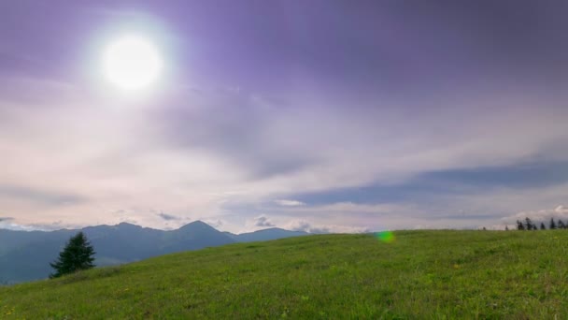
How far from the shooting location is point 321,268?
765 inches

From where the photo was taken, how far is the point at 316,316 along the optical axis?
998 centimetres

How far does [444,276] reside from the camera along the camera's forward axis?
13.1 meters

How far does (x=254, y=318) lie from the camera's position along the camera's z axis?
10.6m

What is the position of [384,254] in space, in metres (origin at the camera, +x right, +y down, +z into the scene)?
(7.33, 6.86, 22.12)

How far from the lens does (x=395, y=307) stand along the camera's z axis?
31.9ft

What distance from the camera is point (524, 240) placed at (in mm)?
19875

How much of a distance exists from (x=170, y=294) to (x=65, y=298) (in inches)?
318

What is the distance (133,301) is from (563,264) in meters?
19.9

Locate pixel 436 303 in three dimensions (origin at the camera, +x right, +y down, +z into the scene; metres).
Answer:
(4.92, 4.62, 9.75)

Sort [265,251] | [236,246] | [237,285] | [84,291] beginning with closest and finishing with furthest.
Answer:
1. [237,285]
2. [84,291]
3. [265,251]
4. [236,246]

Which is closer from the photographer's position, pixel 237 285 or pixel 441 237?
pixel 237 285

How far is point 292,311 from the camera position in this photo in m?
10.8

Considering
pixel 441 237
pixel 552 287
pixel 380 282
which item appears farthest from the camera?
pixel 441 237

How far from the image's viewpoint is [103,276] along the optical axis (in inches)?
1091

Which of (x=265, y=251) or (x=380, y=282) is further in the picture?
(x=265, y=251)

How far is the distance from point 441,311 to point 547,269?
6610mm

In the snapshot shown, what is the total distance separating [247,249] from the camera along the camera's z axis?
39750mm

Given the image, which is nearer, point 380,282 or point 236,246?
point 380,282

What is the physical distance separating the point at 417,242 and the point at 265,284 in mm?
17080

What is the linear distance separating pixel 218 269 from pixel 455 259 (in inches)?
649

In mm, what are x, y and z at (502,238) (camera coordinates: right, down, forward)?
(17890, 6397, 24844)

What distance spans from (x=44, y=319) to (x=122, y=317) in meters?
4.88
